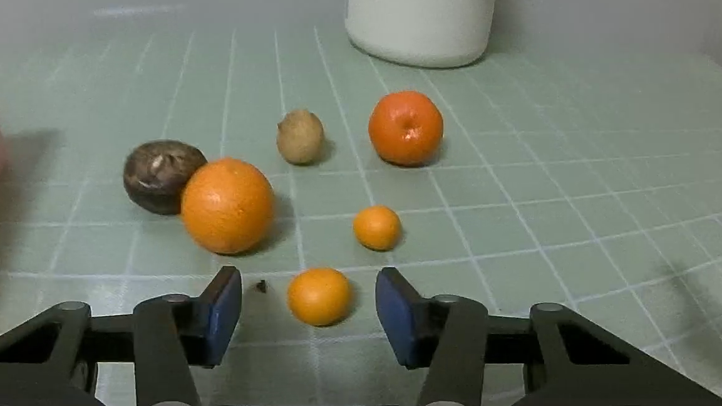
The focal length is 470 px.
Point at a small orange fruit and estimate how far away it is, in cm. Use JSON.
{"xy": [226, 203], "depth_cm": 17.0}
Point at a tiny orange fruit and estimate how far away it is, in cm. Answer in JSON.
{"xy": [320, 294], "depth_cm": 15.0}
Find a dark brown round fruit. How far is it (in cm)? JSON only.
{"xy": [160, 166], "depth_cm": 19.8}
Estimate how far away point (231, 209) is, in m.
0.17
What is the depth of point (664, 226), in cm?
19.9
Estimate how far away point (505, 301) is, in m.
0.17
